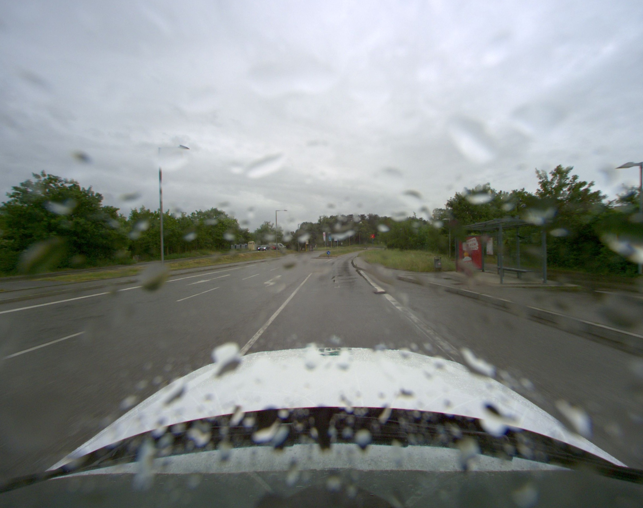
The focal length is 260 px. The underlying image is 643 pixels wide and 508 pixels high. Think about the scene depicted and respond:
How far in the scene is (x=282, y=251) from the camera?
189ft

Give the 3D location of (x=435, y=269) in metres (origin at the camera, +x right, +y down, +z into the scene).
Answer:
(6.64, 0.90, 14.76)

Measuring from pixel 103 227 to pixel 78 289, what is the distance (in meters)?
14.5

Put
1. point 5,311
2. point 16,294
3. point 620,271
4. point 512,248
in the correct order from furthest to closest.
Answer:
point 512,248 → point 620,271 → point 16,294 → point 5,311

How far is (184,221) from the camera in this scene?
3323cm

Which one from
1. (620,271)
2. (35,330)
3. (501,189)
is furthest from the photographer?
(501,189)

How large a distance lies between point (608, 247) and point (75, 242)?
32266 mm

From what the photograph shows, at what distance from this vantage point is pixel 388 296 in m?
8.57

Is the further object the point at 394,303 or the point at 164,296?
the point at 164,296

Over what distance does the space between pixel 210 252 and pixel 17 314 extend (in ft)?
118

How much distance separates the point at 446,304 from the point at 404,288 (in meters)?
3.05

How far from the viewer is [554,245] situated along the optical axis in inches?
571

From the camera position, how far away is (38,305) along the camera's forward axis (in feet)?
24.3

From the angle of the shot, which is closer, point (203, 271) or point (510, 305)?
point (510, 305)

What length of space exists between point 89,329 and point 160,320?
3.83ft

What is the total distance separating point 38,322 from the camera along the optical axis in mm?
5660

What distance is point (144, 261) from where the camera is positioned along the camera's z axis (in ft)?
102

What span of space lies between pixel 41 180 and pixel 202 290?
18475 mm

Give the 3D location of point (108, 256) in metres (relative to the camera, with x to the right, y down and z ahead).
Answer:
(-18.91, 0.18, 23.44)

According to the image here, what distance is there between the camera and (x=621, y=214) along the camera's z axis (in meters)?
11.1

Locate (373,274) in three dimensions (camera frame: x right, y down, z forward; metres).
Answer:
(3.24, 1.26, 15.84)

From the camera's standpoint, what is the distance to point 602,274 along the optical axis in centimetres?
1133

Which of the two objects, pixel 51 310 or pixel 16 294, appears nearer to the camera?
pixel 51 310
